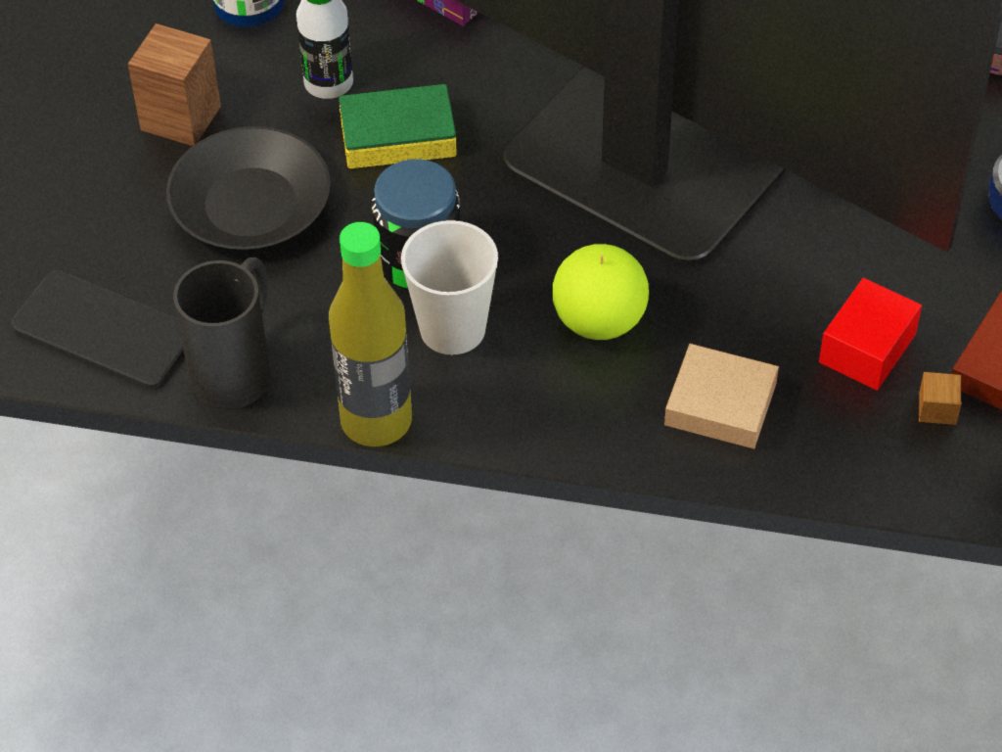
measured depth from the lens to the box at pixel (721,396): 1.94 m.
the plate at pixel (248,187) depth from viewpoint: 2.11 m.
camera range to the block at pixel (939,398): 1.93 m.
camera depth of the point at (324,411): 1.97 m.
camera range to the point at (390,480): 2.99 m.
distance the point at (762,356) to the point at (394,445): 0.32 m.
